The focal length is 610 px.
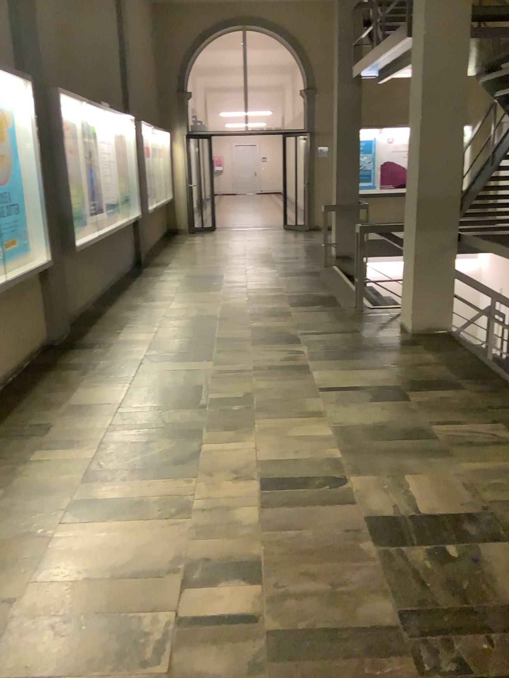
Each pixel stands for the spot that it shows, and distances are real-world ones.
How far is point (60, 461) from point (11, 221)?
2.00 m

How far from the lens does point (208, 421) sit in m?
3.76

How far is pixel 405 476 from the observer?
3042 millimetres

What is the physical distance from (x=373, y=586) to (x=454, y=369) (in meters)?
2.60

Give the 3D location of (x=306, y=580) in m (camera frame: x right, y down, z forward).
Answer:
(0.19, 0.90, 2.30)

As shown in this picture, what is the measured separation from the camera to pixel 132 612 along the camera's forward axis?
2163 mm

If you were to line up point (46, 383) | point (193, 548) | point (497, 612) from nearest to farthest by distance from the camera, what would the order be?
point (497, 612), point (193, 548), point (46, 383)

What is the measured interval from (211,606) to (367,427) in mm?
1703

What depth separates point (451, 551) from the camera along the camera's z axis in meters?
2.44

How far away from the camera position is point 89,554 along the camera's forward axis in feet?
8.18

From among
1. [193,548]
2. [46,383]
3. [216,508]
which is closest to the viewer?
[193,548]

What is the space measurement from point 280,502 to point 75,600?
1.00 metres

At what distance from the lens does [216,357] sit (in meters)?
4.89

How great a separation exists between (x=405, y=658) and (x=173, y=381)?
9.20 feet

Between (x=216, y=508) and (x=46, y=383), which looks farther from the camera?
(x=46, y=383)

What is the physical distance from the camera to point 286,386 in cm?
428

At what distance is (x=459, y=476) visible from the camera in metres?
3.03

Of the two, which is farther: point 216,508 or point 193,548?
point 216,508

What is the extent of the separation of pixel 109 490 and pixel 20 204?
2.48 metres

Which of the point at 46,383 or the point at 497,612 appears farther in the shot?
the point at 46,383

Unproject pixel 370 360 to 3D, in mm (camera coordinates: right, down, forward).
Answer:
(900, 169, 4762)

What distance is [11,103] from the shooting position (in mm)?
4286

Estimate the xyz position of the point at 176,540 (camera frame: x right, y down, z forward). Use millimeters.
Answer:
(-325, 838, 2585)
